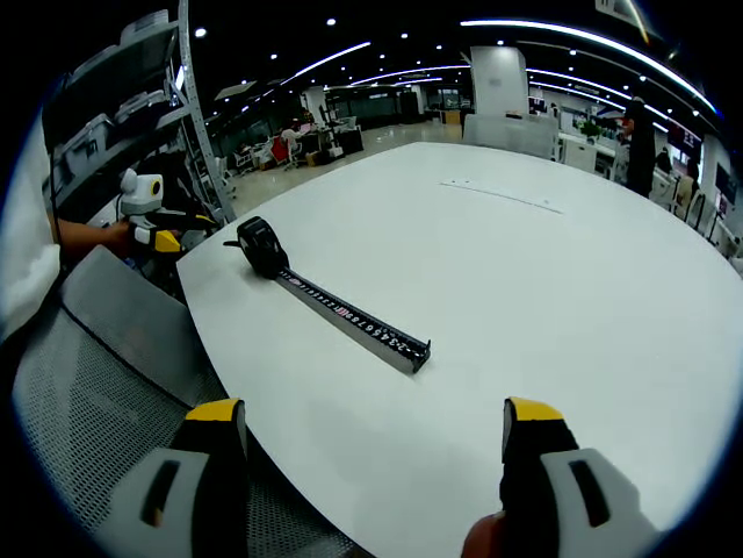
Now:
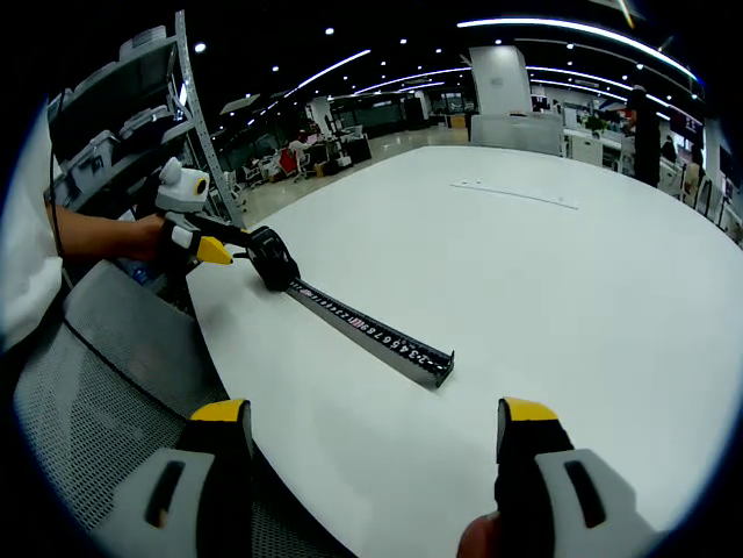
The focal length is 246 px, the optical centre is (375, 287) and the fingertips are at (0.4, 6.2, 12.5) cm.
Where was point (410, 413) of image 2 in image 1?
[391, 400]
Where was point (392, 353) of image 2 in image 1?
[374, 341]
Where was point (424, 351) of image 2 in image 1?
[403, 340]
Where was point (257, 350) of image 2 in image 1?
[247, 336]
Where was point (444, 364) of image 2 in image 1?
[421, 351]
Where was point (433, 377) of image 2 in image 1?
[411, 363]
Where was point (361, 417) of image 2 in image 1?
[345, 400]
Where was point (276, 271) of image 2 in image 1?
[267, 260]
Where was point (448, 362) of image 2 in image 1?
[425, 350]
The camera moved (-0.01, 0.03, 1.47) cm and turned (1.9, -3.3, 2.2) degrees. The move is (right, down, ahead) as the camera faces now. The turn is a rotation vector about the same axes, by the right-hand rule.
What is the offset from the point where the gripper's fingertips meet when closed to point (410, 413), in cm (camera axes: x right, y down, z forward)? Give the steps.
Match in image 1: (391, 400)
Lens distortion: small
Corrected for the turn = (391, 400) rotated by (-1.9, 3.3, -2.2) degrees = (410, 410)
Shift in y = 410 - 413 = -3 px, too small to triangulate
Depth by eye ≈ 16.8 cm
Right of the camera ≈ 2.6 cm
Down from the camera ≈ 9.5 cm
Offset = (right, down, depth) - fingertips = (2.6, 9.5, 16.8) - (0.4, 6.2, 12.5) = (2.2, 3.3, 4.3) cm
Is that point where the fingertips would close? no
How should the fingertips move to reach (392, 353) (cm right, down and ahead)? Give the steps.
Match in image 1: (374, 341)
Lens distortion: small
Corrected for the turn = (374, 341) rotated by (-1.9, 3.3, -2.2) degrees = (390, 349)
Shift in y = 349 - 353 = -4 px, too small to triangulate
Depth by eye ≈ 20.2 cm
Right of the camera ≈ 1.4 cm
Down from the camera ≈ 5.6 cm
Offset = (right, down, depth) - fingertips = (1.4, 5.6, 20.2) - (0.4, 6.2, 12.5) = (1.0, -0.6, 7.7) cm
Is that point where the fingertips would close? no
